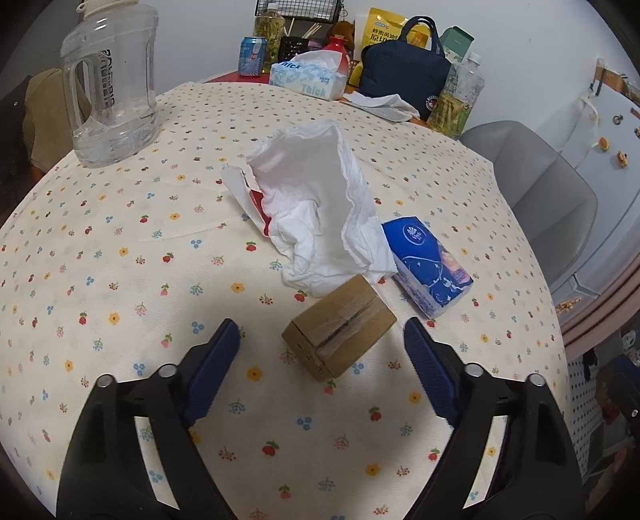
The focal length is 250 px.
Who's farther from the camera here, pixel [240, 239] or pixel [403, 444]?
[1] pixel [403, 444]
[2] pixel [240, 239]
2
Give the depth of pixel [244, 271] relative to the camera.
[1] 5.6 inches
[2] 11.0 inches
1
What's the camera's distance to pixel [331, 133]?
[1] 6.9 inches
[2] 4.5 inches
2
Identify whichever of pixel [163, 166] and pixel [276, 315] lies farther from the camera.
[1] pixel [163, 166]
[2] pixel [276, 315]
1
Pixel [507, 216] is how far from the camera?
[1] 11.6 inches
[2] 23.5 inches
[3] 5.8 inches
[4] 47.5 inches
1
distance from pixel [244, 271] to pixel [163, 166]?
[1] 3.4 inches
[2] 5.9 inches
2
